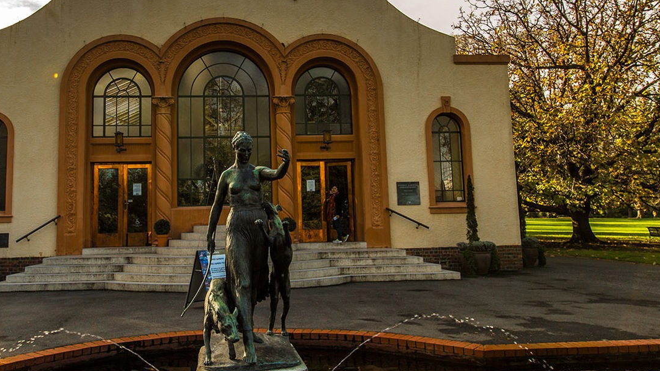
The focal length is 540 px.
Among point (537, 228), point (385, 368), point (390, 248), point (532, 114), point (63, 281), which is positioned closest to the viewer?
point (385, 368)

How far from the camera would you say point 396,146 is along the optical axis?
14.9 m

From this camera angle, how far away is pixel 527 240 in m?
15.9

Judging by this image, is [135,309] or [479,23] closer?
[135,309]

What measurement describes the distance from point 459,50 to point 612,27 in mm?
5771

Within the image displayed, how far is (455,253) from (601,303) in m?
4.77

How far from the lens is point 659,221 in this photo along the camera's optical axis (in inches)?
2181

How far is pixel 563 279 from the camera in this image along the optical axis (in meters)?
13.3

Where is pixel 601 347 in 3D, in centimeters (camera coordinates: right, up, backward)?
(298, -178, -681)

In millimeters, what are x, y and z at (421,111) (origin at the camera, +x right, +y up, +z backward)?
(2371, 2033, -15047)

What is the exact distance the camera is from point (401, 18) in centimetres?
1518

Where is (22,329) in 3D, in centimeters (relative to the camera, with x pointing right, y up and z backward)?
(-442, -207, -740)

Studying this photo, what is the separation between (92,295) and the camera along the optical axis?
1073 centimetres

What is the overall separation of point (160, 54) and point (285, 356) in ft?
36.9

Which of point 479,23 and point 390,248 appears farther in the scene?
point 479,23

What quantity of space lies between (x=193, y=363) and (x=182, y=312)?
260cm

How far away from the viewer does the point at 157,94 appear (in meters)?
13.8

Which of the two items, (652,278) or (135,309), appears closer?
(135,309)

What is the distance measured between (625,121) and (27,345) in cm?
2038

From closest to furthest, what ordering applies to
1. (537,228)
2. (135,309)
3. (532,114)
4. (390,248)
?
(135,309) → (390,248) → (532,114) → (537,228)

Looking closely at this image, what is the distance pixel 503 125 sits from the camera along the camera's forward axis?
15.5 m

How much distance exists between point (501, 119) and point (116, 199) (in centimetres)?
1062

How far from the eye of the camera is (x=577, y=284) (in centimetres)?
1251
